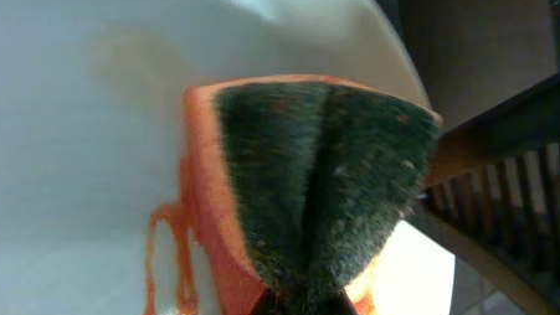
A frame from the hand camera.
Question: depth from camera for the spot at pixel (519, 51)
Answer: 15.3 cm

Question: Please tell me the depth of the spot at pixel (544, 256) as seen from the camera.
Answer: 7.9 cm

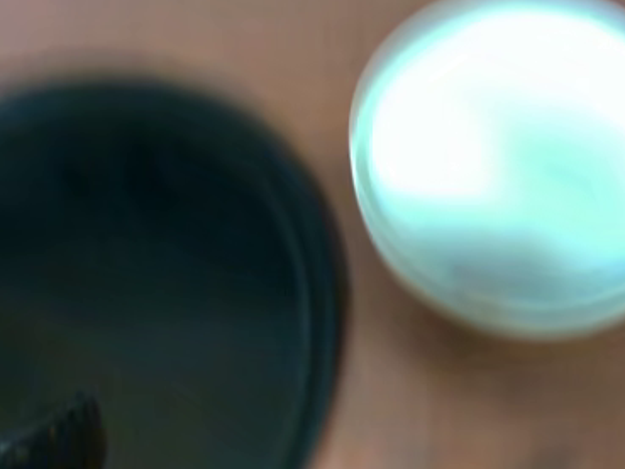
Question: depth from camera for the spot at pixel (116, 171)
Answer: 35.1 cm

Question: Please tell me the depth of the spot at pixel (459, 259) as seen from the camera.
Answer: 27.9 cm

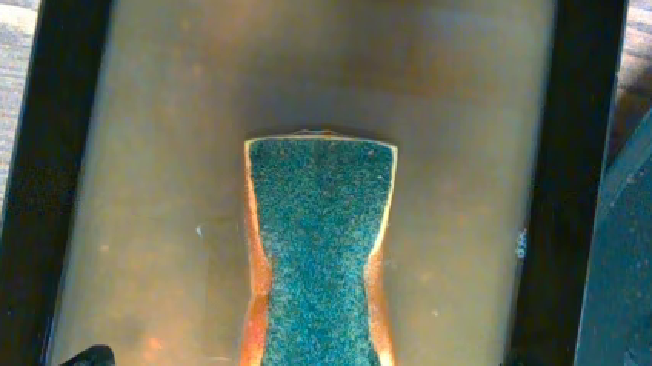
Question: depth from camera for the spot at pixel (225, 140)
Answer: 19.2 cm

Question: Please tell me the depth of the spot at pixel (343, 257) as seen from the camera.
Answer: 16.5 cm

